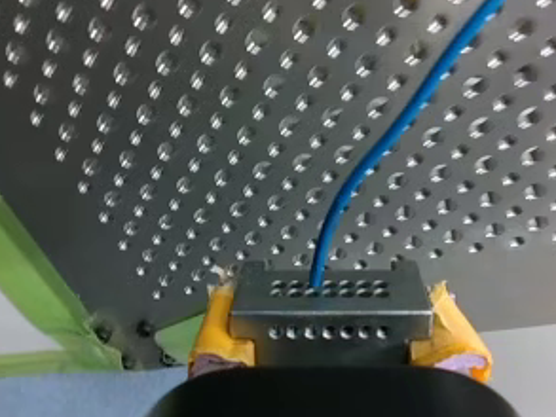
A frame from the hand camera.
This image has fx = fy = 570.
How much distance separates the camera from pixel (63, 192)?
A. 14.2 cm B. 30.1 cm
B. 30.1 cm
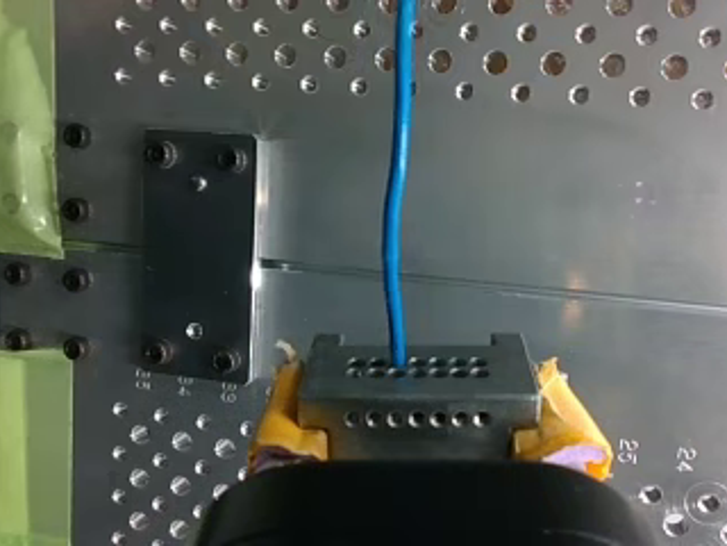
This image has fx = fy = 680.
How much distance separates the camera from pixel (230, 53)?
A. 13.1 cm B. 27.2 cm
B. 27.2 cm
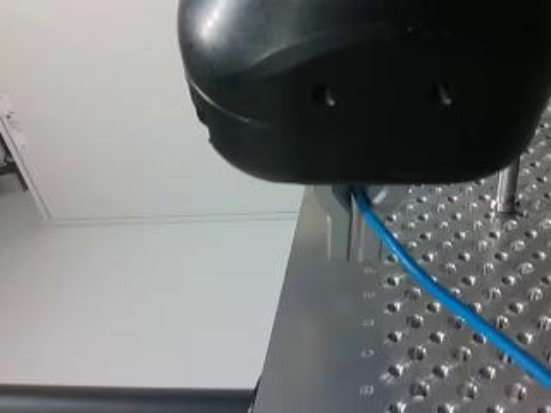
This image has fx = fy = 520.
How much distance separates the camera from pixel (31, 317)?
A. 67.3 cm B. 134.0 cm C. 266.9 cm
B. 134.0 cm
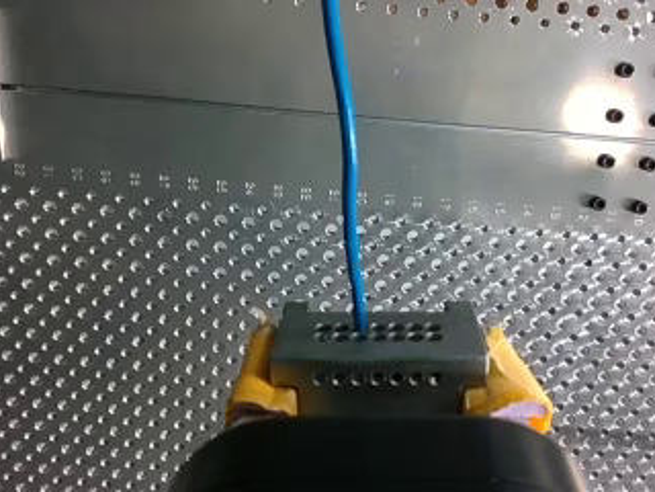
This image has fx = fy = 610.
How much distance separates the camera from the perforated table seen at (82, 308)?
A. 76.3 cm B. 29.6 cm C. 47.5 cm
C. 47.5 cm
